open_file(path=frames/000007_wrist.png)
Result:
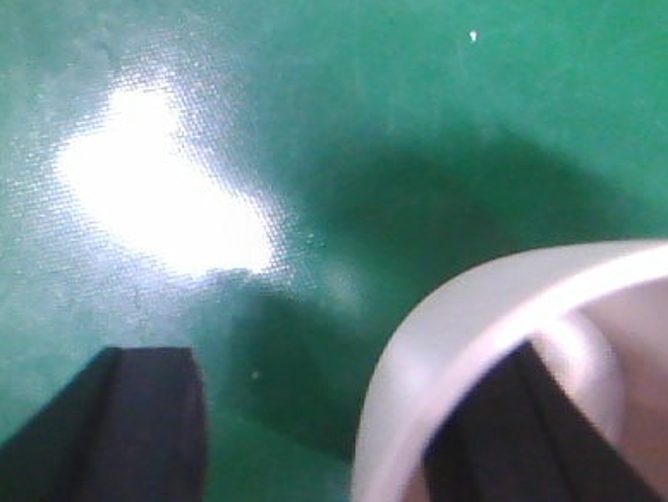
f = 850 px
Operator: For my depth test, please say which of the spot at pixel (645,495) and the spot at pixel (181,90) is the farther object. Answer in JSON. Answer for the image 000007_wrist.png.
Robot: {"result": "spot at pixel (181,90)"}
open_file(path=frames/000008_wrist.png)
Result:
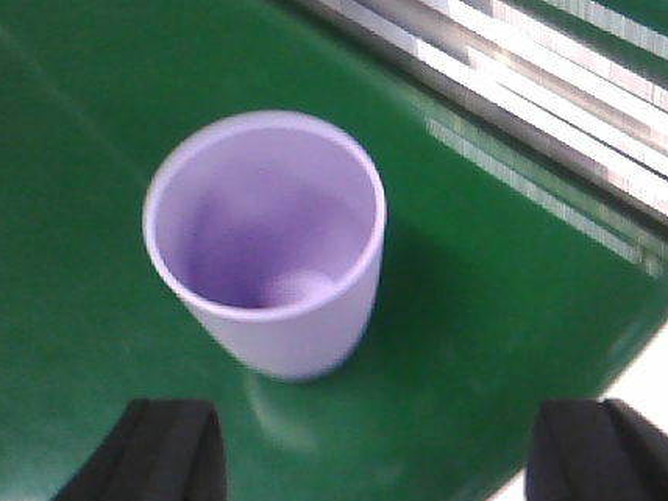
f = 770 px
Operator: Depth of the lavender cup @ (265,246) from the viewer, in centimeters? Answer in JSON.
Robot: {"result_cm": 32.0}
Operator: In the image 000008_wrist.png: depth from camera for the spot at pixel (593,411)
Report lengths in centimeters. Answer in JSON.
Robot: {"result_cm": 10.4}
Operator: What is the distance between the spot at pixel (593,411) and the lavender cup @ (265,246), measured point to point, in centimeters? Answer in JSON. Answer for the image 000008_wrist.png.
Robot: {"result_cm": 22.6}
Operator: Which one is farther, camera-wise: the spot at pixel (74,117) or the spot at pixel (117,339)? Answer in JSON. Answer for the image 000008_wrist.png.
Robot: {"result": "spot at pixel (74,117)"}
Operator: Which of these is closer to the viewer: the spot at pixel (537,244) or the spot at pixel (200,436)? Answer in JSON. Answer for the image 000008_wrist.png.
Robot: {"result": "spot at pixel (200,436)"}
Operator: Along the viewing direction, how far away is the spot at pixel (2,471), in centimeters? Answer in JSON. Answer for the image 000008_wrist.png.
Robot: {"result_cm": 31.8}
